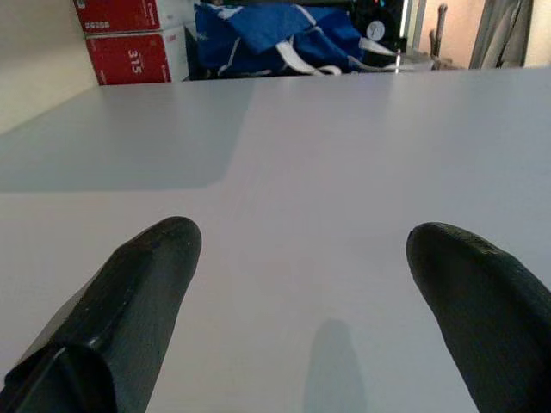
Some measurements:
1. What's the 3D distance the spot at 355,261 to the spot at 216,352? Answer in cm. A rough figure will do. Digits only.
10
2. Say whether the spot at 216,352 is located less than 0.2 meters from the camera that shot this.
Yes
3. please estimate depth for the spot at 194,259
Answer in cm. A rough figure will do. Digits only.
10
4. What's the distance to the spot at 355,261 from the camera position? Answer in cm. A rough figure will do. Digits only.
21
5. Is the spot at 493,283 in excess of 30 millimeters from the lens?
Yes
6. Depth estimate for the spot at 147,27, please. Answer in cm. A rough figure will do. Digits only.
67
